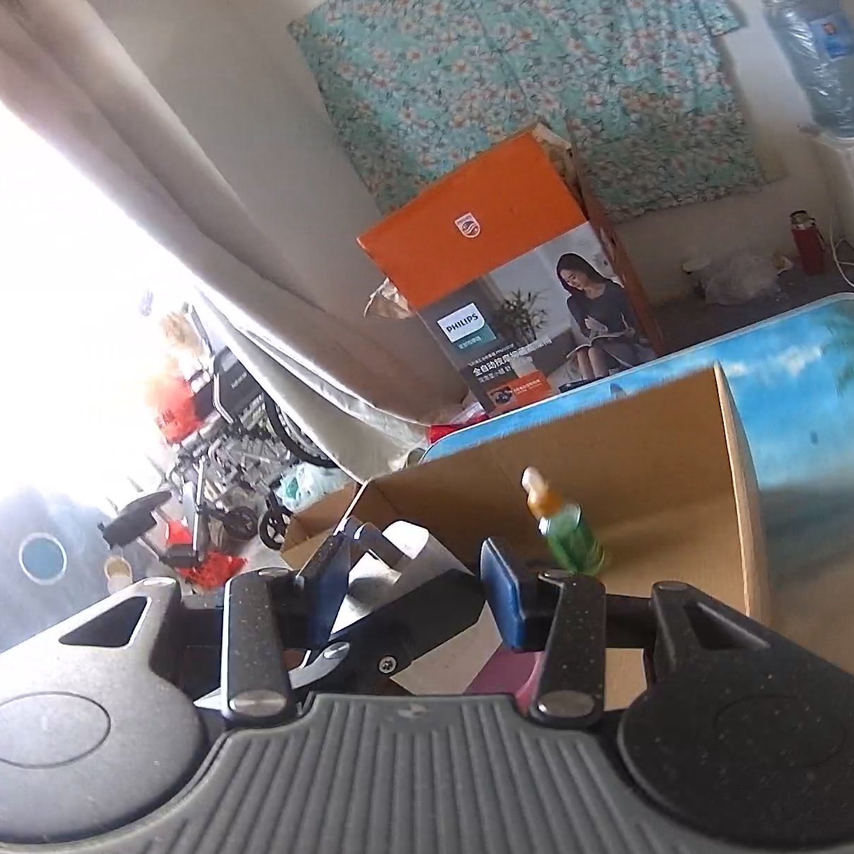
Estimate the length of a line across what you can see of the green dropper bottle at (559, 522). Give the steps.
Physical span ≈ 3.3 cm
Edges: (541, 533), (581, 511)
Apparent span = sqrt((581 - 541)^2 + (533 - 511)^2) = 46 px
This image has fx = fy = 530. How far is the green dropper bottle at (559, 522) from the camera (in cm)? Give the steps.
Distance = focal length * physical span / apparent span = 530 * 3.3 / 46 = 38.0 cm
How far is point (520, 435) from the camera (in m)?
0.378
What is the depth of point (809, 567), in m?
0.249
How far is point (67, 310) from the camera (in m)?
2.114
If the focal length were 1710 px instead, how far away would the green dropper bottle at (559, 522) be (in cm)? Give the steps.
Distance = focal length * physical span / apparent span = 1710 * 3.3 / 46 = 122.7 cm
